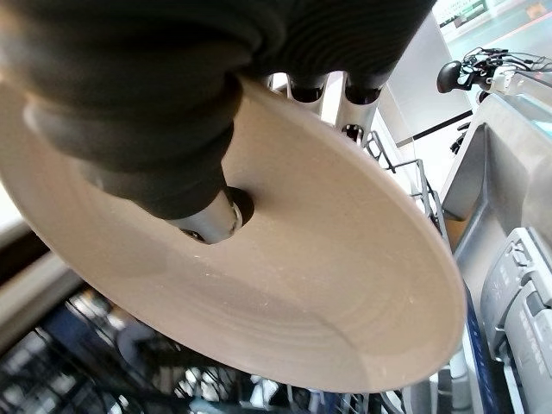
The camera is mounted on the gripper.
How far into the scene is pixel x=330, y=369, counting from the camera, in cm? approx. 19.7 centimetres
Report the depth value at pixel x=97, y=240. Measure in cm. approx. 18.7 centimetres
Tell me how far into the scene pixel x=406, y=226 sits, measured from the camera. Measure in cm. approx. 9.1 centimetres
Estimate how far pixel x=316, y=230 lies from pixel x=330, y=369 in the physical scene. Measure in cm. approx. 12.0 centimetres
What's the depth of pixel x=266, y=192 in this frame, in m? approx. 0.134 metres
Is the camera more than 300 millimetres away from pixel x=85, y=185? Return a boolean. false
